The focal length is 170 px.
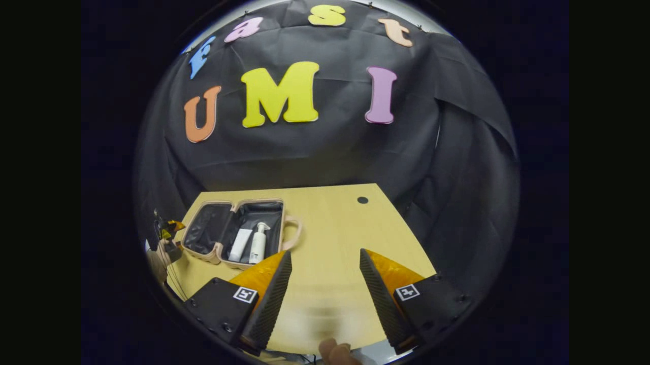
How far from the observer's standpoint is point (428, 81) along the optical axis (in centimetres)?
56.2

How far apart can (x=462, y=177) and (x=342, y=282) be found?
2.924 feet

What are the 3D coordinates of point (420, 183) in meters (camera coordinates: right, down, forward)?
(0.610, -0.013, 0.920)

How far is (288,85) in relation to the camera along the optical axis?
1.733 ft

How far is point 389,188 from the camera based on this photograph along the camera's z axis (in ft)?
2.914

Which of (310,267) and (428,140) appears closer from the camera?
(310,267)

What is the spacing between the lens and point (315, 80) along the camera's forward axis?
1.729 feet

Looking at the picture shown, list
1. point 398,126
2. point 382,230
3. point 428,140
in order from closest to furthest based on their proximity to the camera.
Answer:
point 382,230 → point 398,126 → point 428,140

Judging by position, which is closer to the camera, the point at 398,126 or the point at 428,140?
the point at 398,126

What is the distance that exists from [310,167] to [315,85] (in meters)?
0.428

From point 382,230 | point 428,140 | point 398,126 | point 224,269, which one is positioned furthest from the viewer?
point 428,140

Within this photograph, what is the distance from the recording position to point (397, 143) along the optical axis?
2.424 ft

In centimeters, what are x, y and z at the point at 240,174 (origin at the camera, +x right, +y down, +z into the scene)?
(-46.4, -6.6, 77.1)

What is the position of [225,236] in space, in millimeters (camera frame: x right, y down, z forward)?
(-366, 210, 461)

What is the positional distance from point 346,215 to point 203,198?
0.818m

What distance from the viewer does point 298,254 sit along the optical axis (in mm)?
474

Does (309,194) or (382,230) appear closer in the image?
(382,230)

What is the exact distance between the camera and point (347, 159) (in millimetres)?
749

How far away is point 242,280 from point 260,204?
583 mm

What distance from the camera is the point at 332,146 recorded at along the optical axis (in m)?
0.694

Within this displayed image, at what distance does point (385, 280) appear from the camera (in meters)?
0.085

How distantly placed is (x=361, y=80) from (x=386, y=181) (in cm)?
61.2

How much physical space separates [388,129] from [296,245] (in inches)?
27.09
